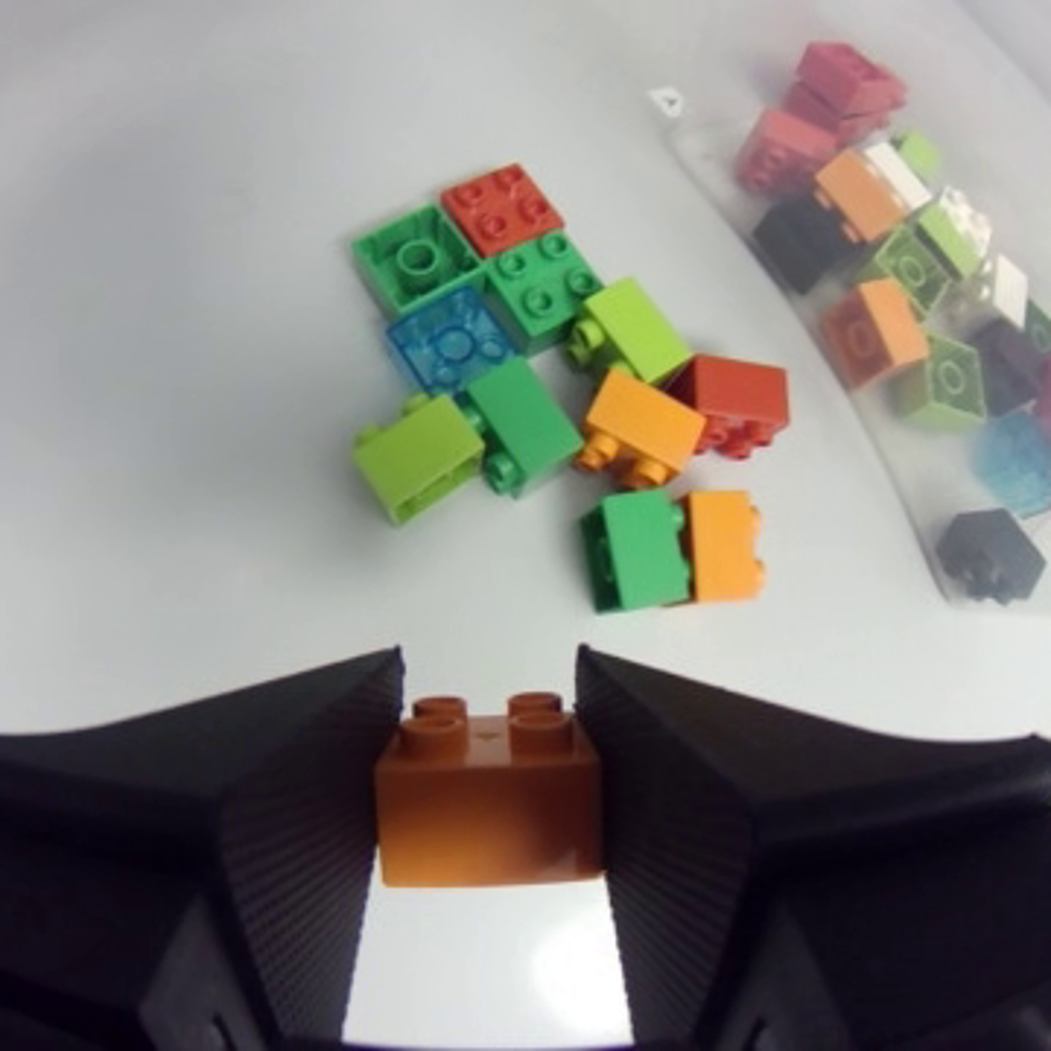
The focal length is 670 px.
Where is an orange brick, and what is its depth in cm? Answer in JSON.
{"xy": [646, 427], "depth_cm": 18.3}
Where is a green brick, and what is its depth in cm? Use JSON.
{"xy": [418, 453], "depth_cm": 17.6}
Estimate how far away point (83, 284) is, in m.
0.21
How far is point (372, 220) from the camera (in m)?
0.23
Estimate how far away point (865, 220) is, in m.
0.17
